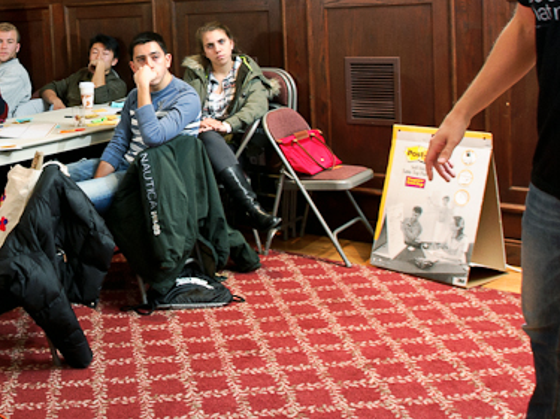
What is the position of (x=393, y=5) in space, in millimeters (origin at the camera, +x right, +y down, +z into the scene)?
(626, -1189, 5353)

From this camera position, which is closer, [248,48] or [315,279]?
[315,279]

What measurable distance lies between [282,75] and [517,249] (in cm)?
166

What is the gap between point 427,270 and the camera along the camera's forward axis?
4.91 metres

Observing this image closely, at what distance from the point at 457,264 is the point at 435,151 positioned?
2.33m

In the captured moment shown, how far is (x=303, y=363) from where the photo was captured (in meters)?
3.75

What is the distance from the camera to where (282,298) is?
455 centimetres

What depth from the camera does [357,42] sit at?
5.54 meters

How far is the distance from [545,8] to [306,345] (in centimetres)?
208

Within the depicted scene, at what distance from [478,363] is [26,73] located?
4309mm

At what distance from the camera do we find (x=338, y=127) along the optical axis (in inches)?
226

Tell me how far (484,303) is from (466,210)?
0.56 metres

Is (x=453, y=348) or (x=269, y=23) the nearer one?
(x=453, y=348)

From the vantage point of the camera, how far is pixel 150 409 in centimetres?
329

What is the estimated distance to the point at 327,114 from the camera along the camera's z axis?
5.75m

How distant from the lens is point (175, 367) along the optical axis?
3677 millimetres

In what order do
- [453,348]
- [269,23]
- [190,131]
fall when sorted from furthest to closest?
[269,23], [190,131], [453,348]

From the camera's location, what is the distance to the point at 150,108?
435cm

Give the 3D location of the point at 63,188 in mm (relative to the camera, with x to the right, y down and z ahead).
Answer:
(-891, -83, 3600)

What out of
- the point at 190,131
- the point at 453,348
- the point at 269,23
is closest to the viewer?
the point at 453,348

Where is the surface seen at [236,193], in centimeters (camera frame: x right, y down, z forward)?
(-26, -10, 505)

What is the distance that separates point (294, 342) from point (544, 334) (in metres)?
1.55
